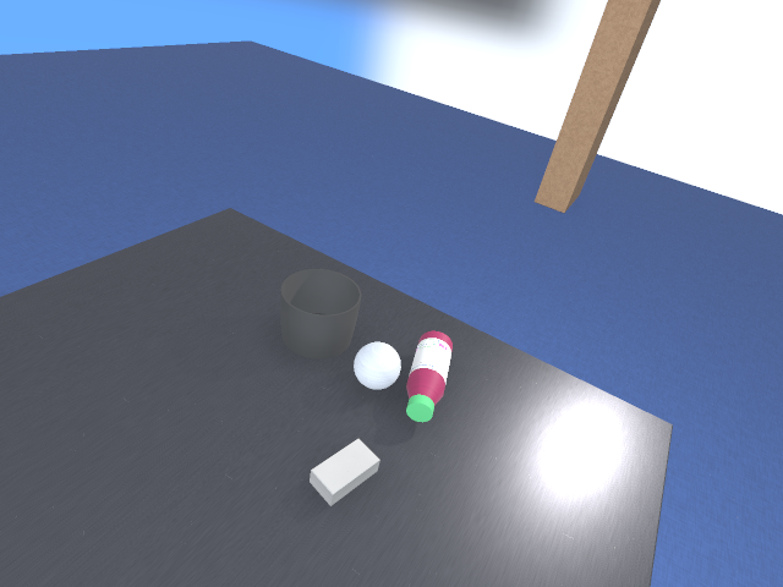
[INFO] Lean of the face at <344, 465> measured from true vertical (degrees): 90 degrees
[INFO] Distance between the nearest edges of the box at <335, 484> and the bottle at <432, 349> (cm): 6.8 cm
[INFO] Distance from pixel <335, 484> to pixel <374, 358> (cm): 15.1 cm
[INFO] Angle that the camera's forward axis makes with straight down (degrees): 55 degrees
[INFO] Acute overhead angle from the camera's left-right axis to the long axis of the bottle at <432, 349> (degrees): 77 degrees
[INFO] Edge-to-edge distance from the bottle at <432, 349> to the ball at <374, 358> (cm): 1.2 cm
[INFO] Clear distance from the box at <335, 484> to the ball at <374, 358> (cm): 7.6 cm
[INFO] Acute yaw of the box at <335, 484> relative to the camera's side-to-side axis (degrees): 45 degrees
